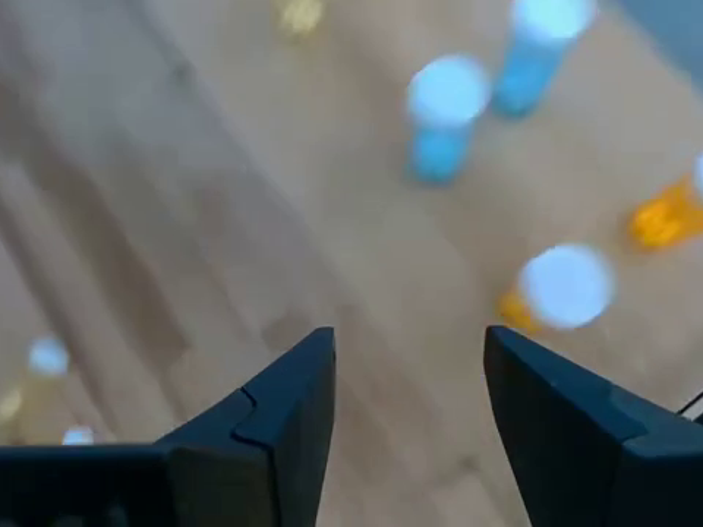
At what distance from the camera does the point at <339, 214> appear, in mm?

228 millimeters

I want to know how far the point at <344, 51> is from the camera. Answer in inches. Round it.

10 inches

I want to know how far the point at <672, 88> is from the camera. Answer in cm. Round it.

23 centimeters

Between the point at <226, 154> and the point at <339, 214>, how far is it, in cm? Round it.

21 centimeters

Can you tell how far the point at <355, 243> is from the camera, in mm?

224 millimeters

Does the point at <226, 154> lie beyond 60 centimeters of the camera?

no

